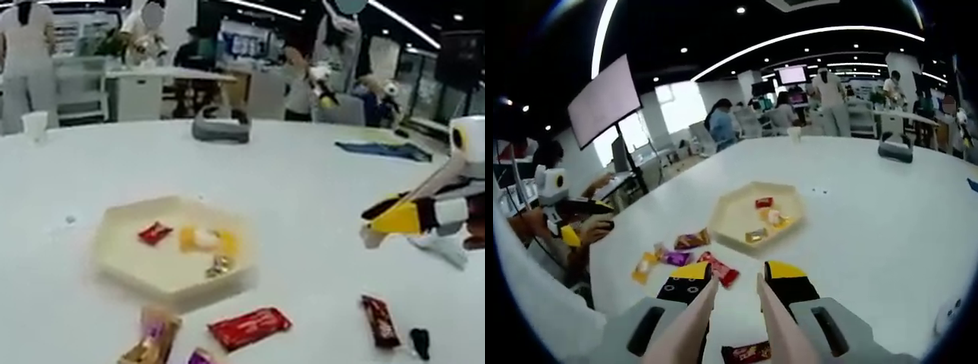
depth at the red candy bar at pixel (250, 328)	0.31 meters
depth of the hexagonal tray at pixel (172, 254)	0.42 meters
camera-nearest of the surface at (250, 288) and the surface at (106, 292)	the surface at (106, 292)
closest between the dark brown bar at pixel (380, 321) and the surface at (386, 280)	the dark brown bar at pixel (380, 321)
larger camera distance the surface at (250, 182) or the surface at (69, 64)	the surface at (69, 64)
